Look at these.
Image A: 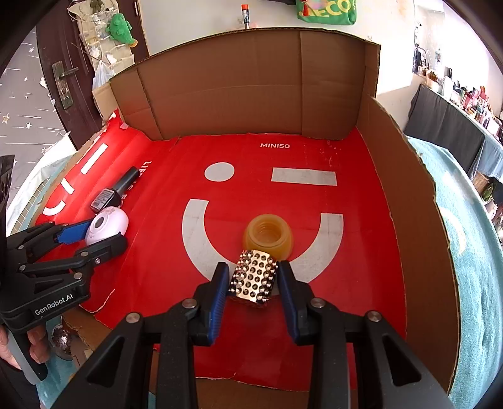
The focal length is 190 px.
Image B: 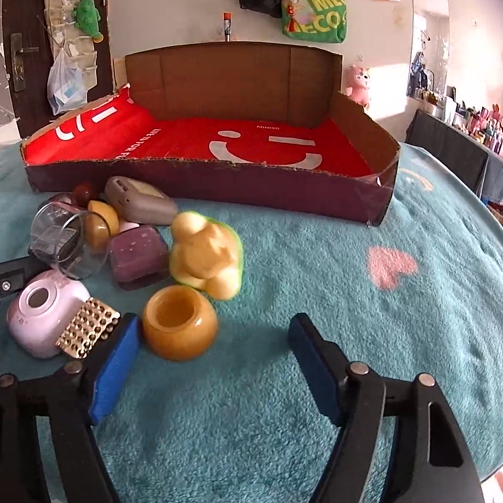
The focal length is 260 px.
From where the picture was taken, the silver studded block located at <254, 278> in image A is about 106mm away.
